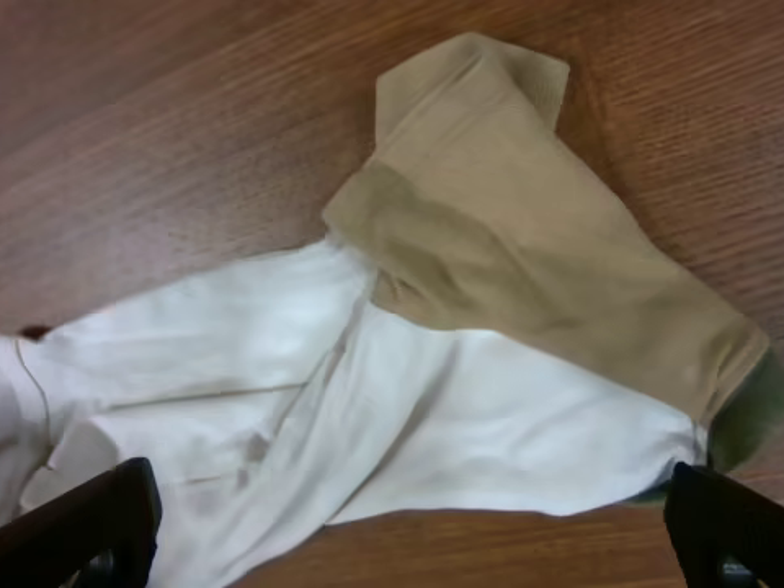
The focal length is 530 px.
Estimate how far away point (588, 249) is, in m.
0.181
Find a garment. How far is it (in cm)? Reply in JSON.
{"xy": [394, 368], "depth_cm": 20.0}
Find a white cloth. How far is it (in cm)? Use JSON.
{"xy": [316, 414], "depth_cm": 20.7}
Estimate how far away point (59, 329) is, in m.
0.237
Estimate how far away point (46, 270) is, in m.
0.235
